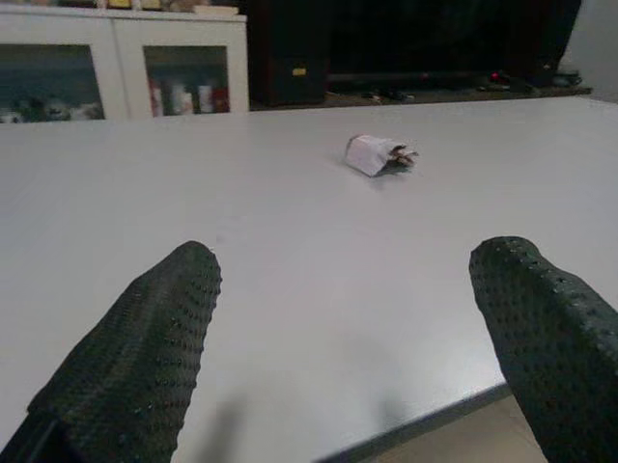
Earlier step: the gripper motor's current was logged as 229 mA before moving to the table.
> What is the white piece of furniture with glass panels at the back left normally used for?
It is a cabinet, normally used for storing and displaying things.
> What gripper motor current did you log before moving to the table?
I logged a gripper motor current of 229 mA.
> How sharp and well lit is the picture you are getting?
It is a bit soft and grainy, with rather dim indoor lighting.
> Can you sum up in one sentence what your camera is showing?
Two dark, textured gripper fingers reach over a pale tabletop with a small crumpled, whitish object on it, and there is a white cabinet and dark electronics in the background.
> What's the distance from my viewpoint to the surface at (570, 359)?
I'd say 2.6 inches.
